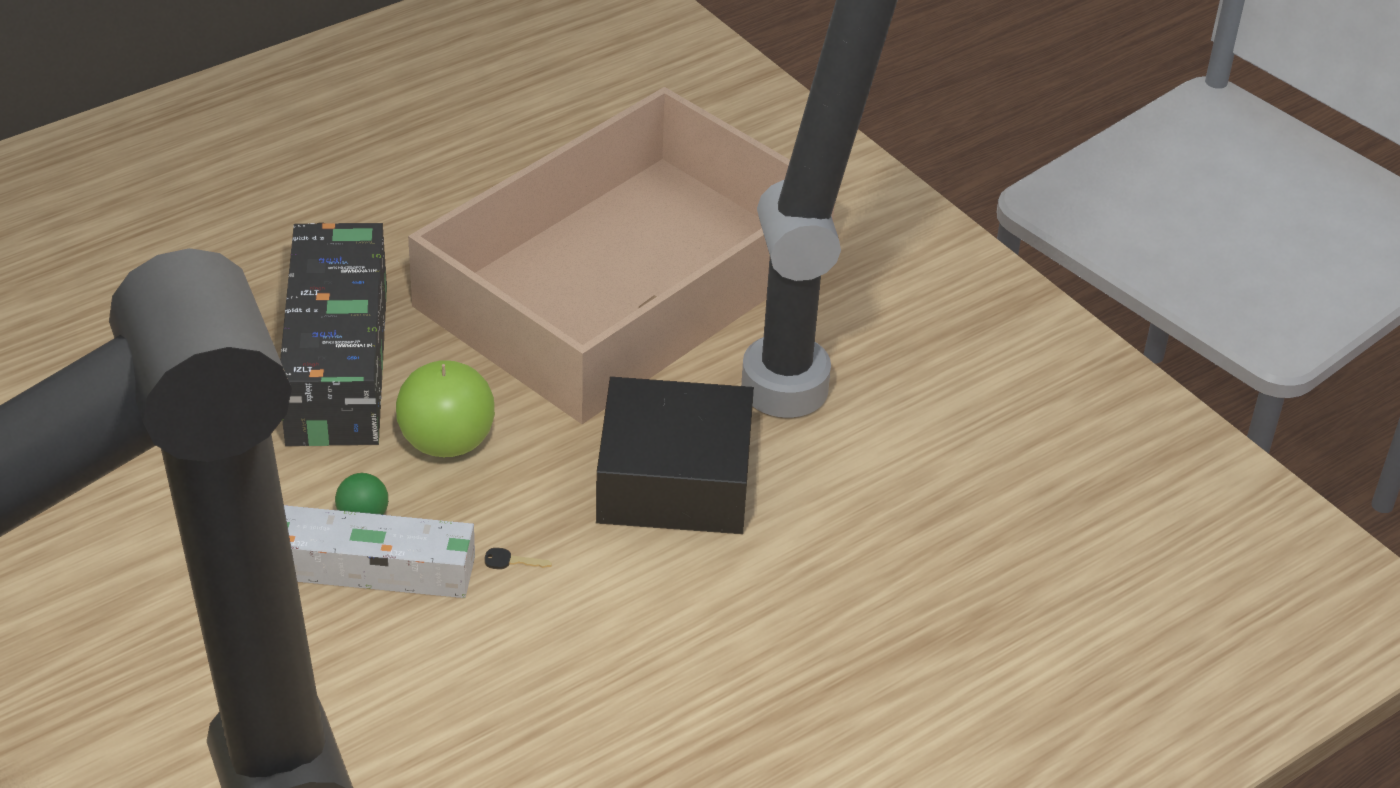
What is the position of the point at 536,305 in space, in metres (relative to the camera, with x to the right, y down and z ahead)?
(-0.136, -0.074, 1.941)

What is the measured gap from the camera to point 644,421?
1.766m

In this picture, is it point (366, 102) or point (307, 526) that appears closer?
point (307, 526)

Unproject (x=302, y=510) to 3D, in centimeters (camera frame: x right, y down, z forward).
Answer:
(-29.1, 8.5, 171.1)

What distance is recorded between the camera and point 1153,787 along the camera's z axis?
1599 mm

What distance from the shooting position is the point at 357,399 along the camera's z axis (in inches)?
70.13

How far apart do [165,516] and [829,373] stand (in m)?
0.525

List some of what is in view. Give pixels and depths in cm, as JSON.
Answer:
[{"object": "box", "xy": [381, 551], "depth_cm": 168.4}]

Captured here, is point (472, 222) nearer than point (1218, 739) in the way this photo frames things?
No

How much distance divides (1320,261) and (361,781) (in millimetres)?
1489

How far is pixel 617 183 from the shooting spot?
2.062 m

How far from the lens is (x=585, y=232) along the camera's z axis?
79.31 inches

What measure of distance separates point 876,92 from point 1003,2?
35.1cm

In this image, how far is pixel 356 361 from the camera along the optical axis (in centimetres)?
178.4

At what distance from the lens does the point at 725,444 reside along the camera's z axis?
1751 millimetres

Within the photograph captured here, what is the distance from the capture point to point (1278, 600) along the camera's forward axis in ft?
5.683

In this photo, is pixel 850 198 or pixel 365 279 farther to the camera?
pixel 850 198

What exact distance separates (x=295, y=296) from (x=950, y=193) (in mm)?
1796
